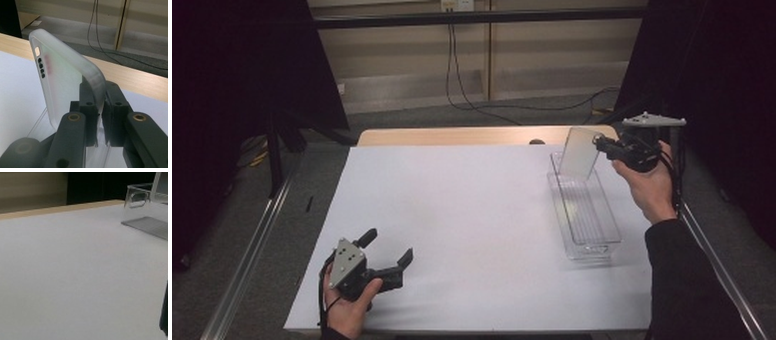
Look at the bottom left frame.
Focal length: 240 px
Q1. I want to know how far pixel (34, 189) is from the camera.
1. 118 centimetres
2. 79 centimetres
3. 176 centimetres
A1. 3.

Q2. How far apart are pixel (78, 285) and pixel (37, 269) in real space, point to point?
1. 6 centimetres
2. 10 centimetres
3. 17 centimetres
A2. 1.

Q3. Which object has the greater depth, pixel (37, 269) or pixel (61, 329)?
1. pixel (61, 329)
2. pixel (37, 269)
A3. 2.

